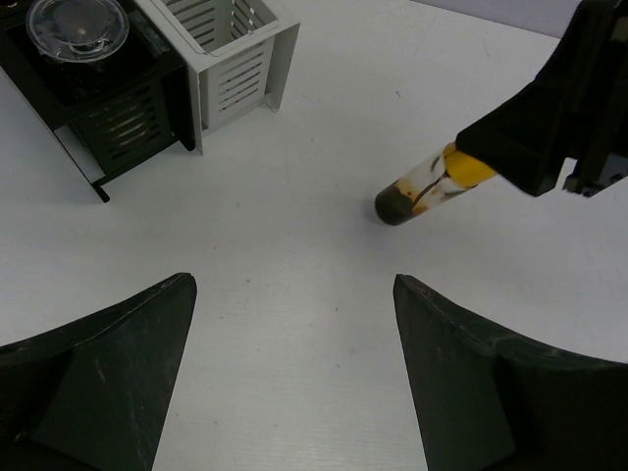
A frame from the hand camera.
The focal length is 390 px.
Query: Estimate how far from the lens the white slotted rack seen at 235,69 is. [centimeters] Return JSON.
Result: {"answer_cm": 34.1}
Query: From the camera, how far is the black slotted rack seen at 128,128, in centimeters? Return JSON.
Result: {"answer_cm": 32.0}
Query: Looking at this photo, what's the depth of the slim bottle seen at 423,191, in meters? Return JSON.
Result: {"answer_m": 0.354}
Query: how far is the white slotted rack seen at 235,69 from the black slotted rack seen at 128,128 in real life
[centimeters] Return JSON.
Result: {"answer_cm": 10.7}
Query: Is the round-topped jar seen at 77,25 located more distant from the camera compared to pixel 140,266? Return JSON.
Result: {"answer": false}
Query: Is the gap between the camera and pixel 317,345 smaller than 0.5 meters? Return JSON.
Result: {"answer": true}
